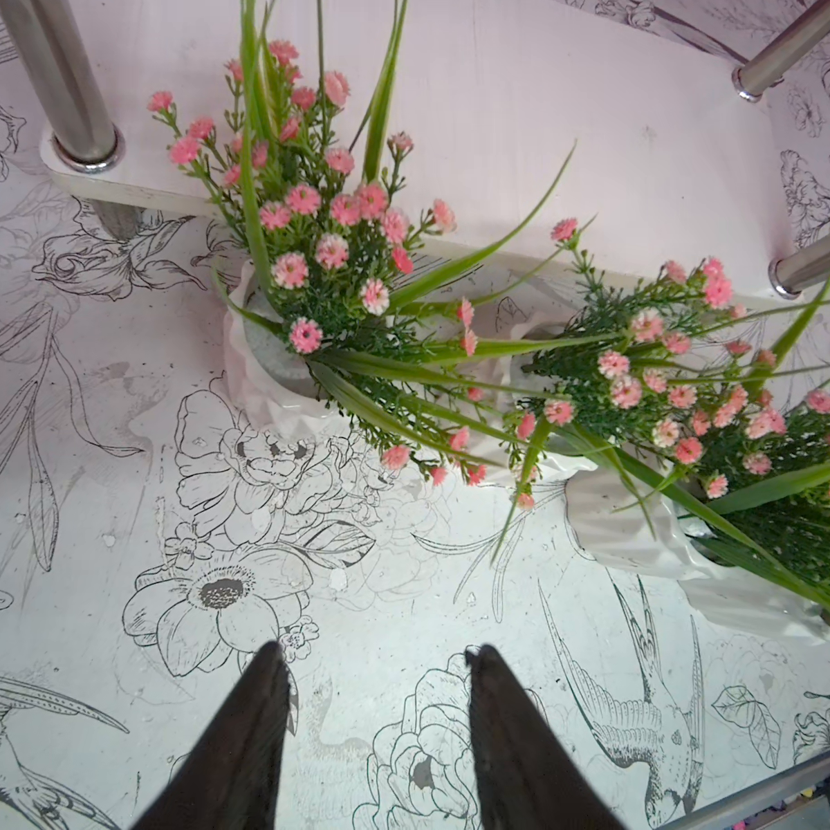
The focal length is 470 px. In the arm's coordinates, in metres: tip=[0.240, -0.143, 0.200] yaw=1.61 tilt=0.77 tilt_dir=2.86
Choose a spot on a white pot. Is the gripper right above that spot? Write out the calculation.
White pot: at (268, 378)
Spot straight below the gripper: (289, 585)
Offset right in the picture ≈ -0.022 m
Offset up in the picture ≈ 0.088 m
Picture right, in the arm's axes = (cos(yaw), sin(yaw)) = (cos(1.61), sin(1.61)) = (-0.039, 0.999)
Picture up, in the arm's axes = (-sin(yaw), cos(yaw)) = (-0.999, -0.039)
Move = offset right × picture right + offset up × picture up = -0.022 × (-0.039, 0.999) + 0.088 × (-0.999, -0.039) = (-0.087, -0.025) m
Target = tip + move = (0.240, -0.143) + (-0.087, -0.025) = (0.153, -0.168) m
Length of the move = √((-0.087)² + (-0.025)²) = 0.091 m
Lined up (within 0.02 m)? 0.091 ≥ 0.02, so no
